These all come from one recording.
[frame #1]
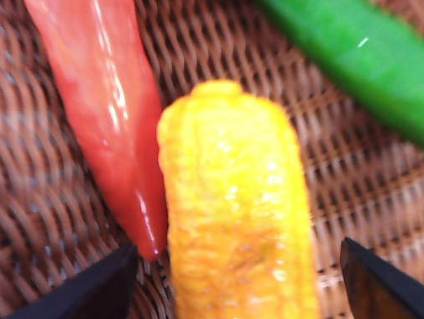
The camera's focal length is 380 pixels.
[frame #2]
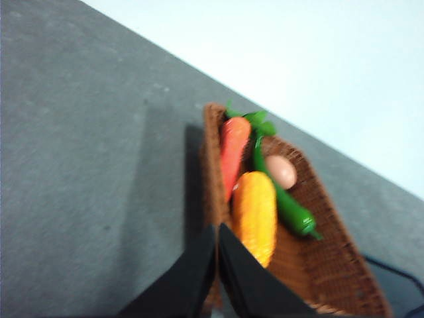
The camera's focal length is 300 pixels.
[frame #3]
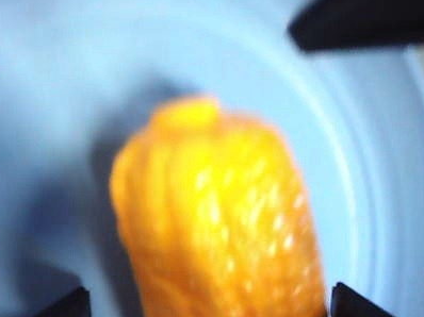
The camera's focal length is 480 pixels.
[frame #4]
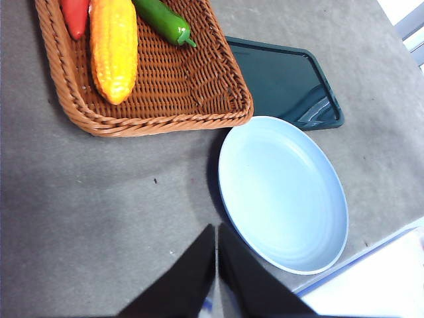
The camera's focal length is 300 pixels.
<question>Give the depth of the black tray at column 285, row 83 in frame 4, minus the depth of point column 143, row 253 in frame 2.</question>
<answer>242 mm</answer>
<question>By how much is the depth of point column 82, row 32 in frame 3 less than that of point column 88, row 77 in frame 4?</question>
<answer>166 mm</answer>
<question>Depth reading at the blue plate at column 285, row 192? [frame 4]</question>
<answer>400 mm</answer>
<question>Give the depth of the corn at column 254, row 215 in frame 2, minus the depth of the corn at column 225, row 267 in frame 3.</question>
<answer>195 mm</answer>
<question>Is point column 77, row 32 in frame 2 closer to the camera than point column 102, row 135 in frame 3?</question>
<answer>no</answer>
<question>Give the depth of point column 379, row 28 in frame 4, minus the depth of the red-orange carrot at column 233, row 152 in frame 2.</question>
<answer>491 mm</answer>
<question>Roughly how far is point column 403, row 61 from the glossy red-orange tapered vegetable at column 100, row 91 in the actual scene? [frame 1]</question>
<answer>106 mm</answer>
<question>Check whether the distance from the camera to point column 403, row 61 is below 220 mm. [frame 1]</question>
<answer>yes</answer>
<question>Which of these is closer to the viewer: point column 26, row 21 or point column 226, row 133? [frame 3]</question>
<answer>point column 226, row 133</answer>
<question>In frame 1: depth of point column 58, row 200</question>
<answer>135 mm</answer>
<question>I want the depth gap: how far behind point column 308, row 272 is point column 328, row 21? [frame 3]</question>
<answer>64 mm</answer>
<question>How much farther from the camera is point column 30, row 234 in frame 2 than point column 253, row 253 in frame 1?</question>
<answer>111 mm</answer>
